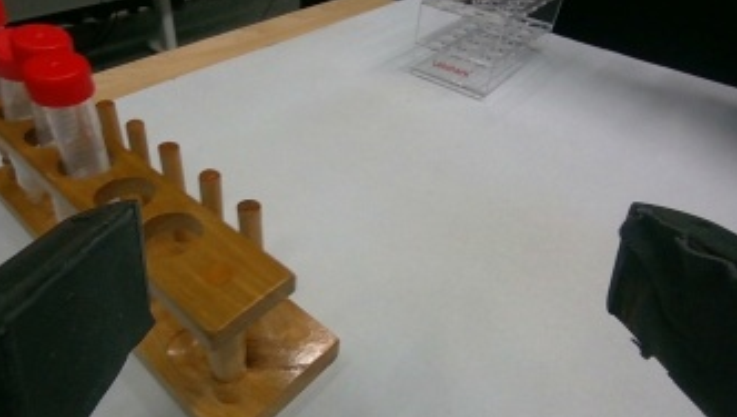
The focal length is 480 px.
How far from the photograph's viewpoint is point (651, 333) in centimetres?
8.3

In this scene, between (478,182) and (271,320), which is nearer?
(271,320)

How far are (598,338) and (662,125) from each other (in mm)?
272

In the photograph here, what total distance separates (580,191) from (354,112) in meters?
0.187

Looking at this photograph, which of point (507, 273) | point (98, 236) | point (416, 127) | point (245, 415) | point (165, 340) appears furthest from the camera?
point (416, 127)

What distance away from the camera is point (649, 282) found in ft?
0.269

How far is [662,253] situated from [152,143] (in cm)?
34.6

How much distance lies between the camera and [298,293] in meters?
0.260

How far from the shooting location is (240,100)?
409mm

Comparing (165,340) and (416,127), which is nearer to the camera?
(165,340)

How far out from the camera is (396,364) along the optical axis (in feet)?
0.770

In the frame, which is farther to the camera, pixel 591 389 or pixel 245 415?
pixel 591 389

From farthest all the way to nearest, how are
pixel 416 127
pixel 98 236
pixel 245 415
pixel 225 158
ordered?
pixel 416 127 → pixel 225 158 → pixel 245 415 → pixel 98 236

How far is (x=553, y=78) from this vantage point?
0.499 m

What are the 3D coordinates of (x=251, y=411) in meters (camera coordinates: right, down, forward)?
(-0.048, 0.083, 0.194)

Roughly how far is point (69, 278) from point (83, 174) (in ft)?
0.459

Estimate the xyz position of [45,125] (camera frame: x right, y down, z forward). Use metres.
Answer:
(-0.135, -0.035, 0.191)

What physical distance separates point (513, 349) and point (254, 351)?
0.422 feet

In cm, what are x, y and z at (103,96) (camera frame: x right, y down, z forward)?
(-24.9, -10.5, 43.3)

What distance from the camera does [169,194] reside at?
0.182 m

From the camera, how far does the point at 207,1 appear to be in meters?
2.303

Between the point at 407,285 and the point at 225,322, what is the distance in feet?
0.482

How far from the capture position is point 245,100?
41.0 centimetres
